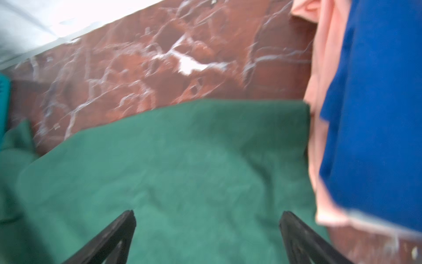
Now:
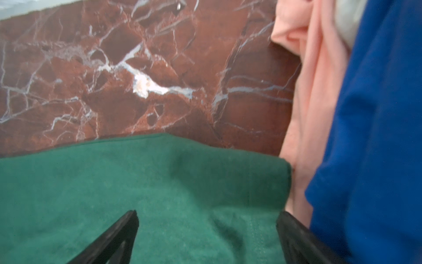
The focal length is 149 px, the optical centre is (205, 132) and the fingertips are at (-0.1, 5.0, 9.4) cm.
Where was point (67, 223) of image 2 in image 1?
[132, 172]
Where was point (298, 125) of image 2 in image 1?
[316, 77]
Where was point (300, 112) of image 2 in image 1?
[317, 65]
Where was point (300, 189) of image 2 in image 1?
[318, 125]
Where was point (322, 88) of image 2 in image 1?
[334, 39]
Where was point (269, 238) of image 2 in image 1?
[295, 173]
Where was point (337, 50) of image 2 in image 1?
[346, 6]
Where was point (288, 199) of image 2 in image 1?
[309, 141]
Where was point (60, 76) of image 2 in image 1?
[126, 67]
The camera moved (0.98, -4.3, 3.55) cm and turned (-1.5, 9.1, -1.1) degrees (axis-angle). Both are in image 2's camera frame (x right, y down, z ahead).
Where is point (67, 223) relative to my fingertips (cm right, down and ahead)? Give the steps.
Match in image 1: (132, 172)
Lens distortion: small
Without the rotation = (132, 172) rotated by (1.5, -9.1, 1.1) degrees = (100, 170)
Disparity in y = 170 - 223 = -53 px
Pixels from centre = 170 - 132 = 38 px
Depth = (focal length * move down - pixels from centre * move ahead) / disparity = (149 * (-4.3) - 38 * 3.55) / (-53) = (-640.7 - 134.9) / (-53) = -775.6 / (-53) = 14.6 cm
Right of the camera: about -13.6 cm
Down from the camera: about 8.3 cm
From the fingertips = (right, down, depth) - fingertips = (-13.6, 8.3, 14.6) - (-0.1, 5.0, 9.4) = (-13.5, 3.3, 5.2) cm
Would closing now pinch that exact spot? no
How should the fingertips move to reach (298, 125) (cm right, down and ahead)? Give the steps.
Match in image 1: (316, 77)
Lens distortion: small
Without the rotation = (316, 77) rotated by (1.5, -9.1, 1.1) degrees = (285, 80)
Disparity in y = 80 - 125 = -45 px
Pixels from centre = 80 - 132 = -52 px
Depth = (focal length * move down - pixels from centre * move ahead) / disparity = (149 * (-4.3) - (-52) * 3.55) / (-45) = (-640.7 - (-184.6)) / (-45) = -456.1 / (-45) = 10.1 cm
Right of the camera = (x - centre x) * depth / focal length = (298 - 205) * 10.1 / 149 = 6.3 cm
Down from the camera = (y - centre y) * depth / focal length = (125 - 132) * 10.1 / 149 = -0.5 cm
From the fingertips = (right, down, depth) - fingertips = (6.3, -0.5, 10.1) - (-0.1, 5.0, 9.4) = (6.4, -5.5, 0.7) cm
Would closing now pinch that exact spot? no
